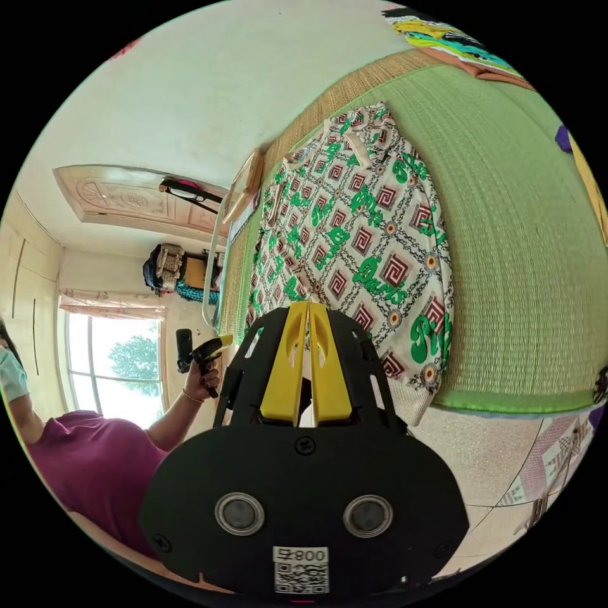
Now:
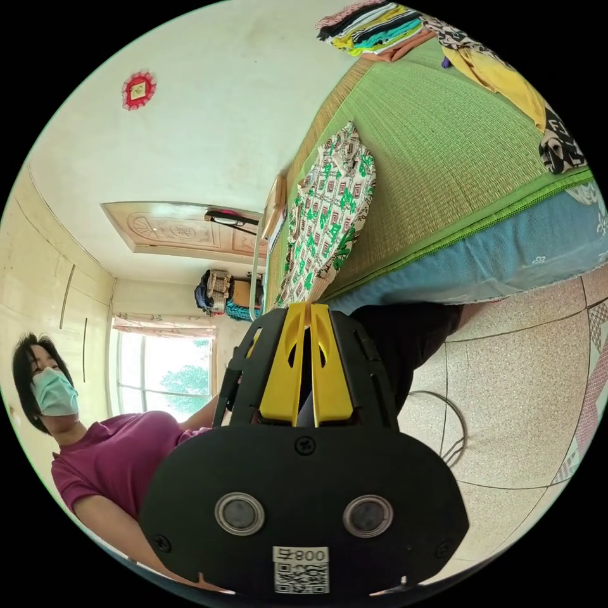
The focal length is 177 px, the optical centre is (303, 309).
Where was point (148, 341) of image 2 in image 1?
[94, 321]
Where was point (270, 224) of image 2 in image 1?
[237, 209]
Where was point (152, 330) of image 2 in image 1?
[99, 310]
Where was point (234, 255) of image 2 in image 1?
[189, 229]
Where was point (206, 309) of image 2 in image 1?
[155, 288]
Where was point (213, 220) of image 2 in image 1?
[169, 191]
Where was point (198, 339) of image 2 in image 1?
[146, 320]
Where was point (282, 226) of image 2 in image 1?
[252, 212]
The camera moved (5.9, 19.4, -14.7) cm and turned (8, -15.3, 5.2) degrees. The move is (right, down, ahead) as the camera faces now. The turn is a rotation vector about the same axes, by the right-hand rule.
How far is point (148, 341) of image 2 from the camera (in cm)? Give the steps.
In image 1: (94, 321)
Lens distortion: too large to triangulate
Estimated depth ~ 279.6 cm
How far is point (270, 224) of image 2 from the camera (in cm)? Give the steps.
In image 1: (237, 209)
Lens distortion: too large to triangulate
Estimated depth ~ 114.4 cm
